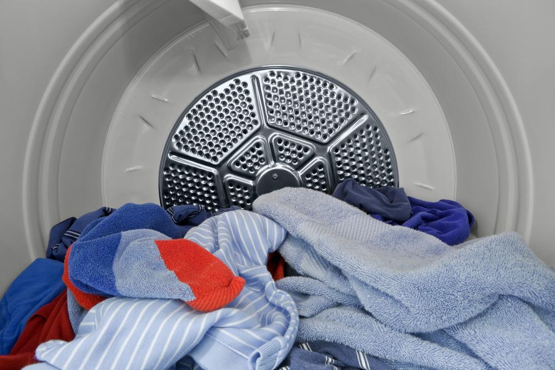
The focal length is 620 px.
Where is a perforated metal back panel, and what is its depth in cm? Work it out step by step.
Position in the image: (272, 140)
Opposite edges: (162, 155), (382, 127)
Span in pixels = √((382 − 162)² + (155 − 127)²) = 222 px
True span ≈ 35.0 cm
Distance from the camera = focal length × true span / span in pixels = 620 × 35.0 / 222 = 97.7 cm
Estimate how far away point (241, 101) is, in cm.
97.6
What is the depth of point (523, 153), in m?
0.826
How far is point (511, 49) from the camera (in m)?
0.798
